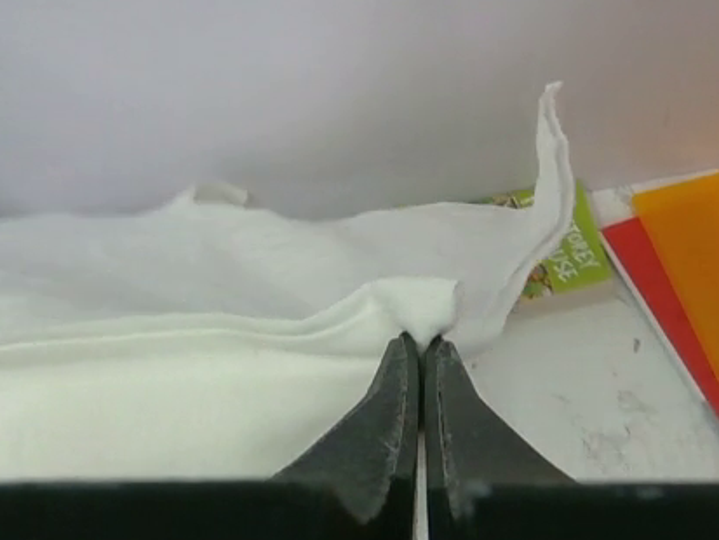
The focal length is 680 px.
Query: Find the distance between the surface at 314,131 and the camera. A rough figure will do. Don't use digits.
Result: Twenty-four inches
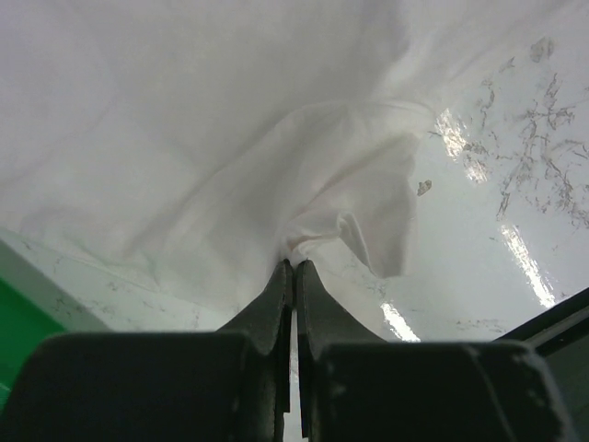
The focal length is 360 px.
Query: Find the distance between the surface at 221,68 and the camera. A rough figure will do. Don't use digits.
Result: Seven inches
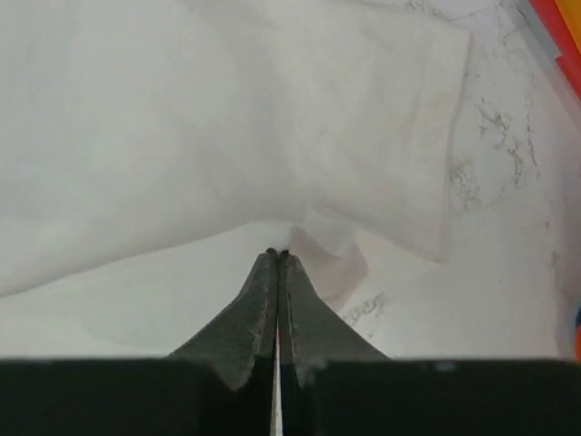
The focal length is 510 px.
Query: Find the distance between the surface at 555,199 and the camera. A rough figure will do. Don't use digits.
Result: Eleven inches
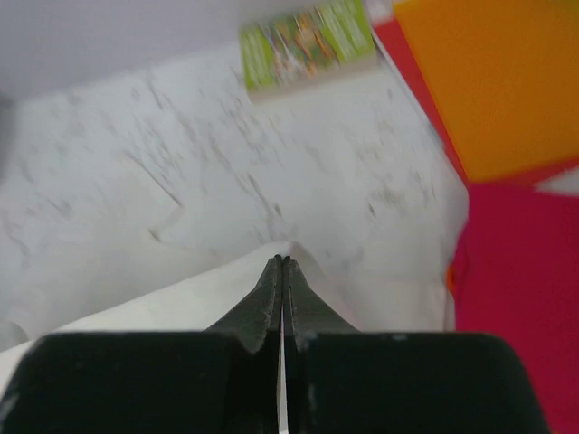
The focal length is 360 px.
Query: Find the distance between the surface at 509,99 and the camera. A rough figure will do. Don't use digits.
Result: Seventeen inches
